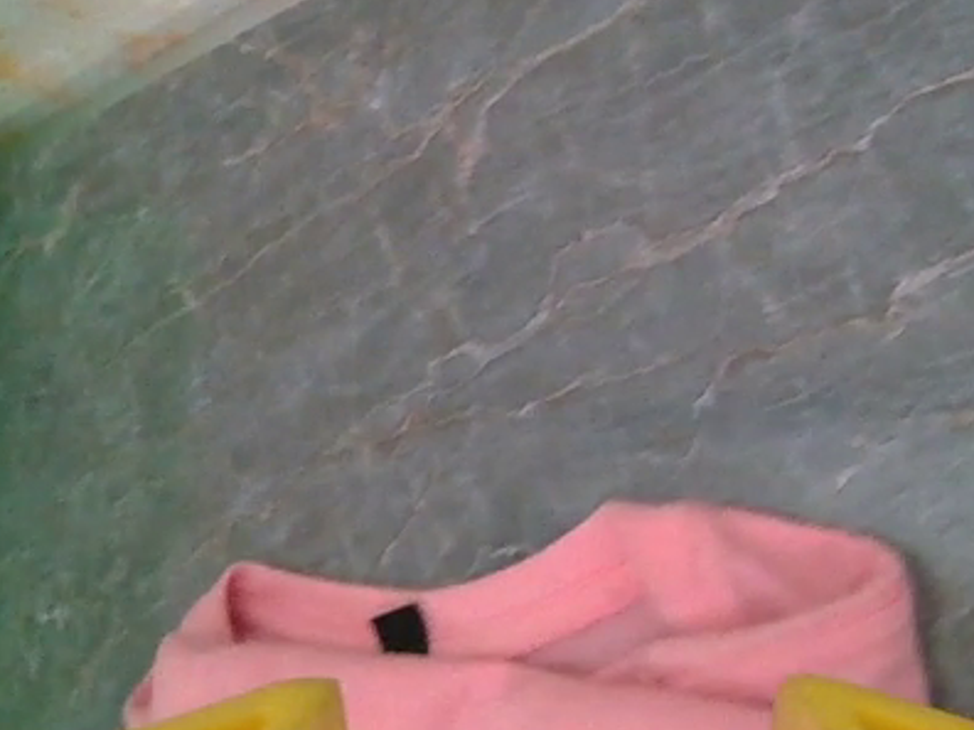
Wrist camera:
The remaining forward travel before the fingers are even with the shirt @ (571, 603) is 12 cm.
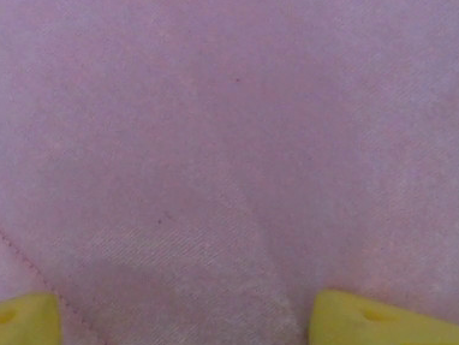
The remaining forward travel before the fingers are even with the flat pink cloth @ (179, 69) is 2 cm.
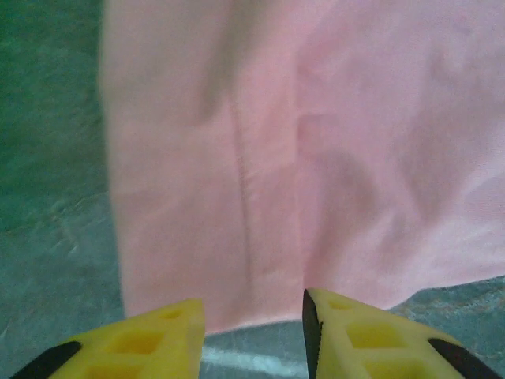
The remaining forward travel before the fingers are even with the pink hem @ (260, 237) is 4 cm.
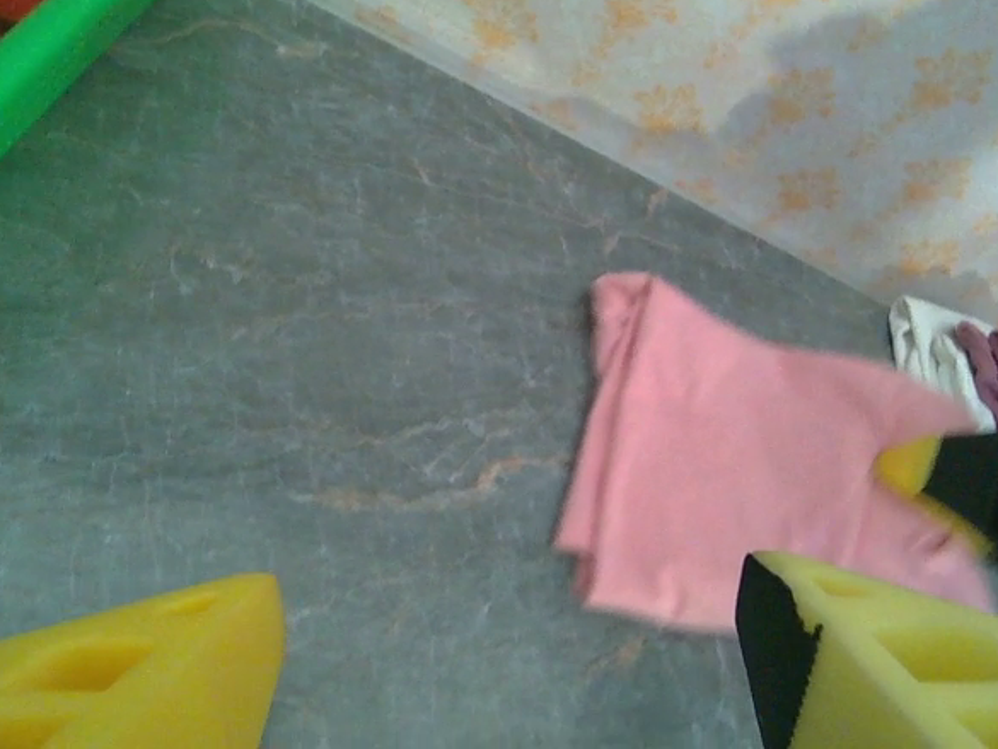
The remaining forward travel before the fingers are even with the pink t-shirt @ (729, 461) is 25 cm.
